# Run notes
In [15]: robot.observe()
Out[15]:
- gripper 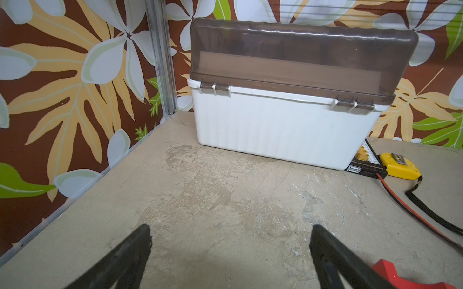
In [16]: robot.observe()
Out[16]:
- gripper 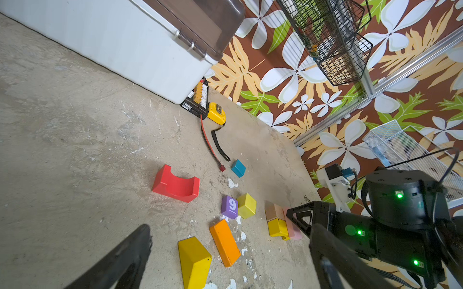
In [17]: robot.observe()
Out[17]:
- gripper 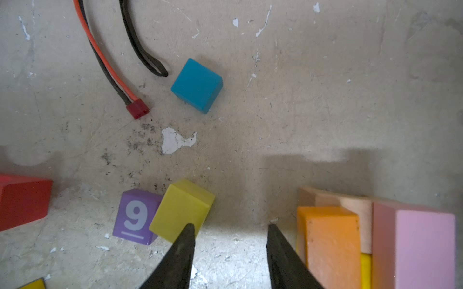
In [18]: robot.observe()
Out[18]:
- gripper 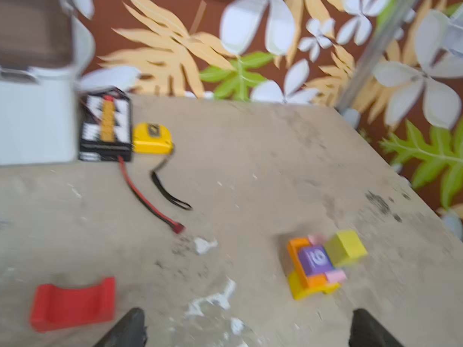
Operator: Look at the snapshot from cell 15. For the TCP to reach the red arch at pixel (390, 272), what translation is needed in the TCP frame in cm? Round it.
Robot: 16 cm right, 9 cm down and 3 cm forward in the gripper frame.
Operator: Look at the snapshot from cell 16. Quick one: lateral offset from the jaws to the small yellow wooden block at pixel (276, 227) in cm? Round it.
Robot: Close to 10 cm right.
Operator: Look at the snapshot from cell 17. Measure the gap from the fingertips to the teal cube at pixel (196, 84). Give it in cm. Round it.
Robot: 10 cm.
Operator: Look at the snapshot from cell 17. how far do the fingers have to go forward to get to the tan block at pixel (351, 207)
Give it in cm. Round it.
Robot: Looks like 1 cm.
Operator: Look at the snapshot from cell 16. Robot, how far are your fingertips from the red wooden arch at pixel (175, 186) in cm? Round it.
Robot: Looks like 17 cm.
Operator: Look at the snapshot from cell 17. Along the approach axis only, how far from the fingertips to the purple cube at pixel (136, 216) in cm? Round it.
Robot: That'd be 2 cm.
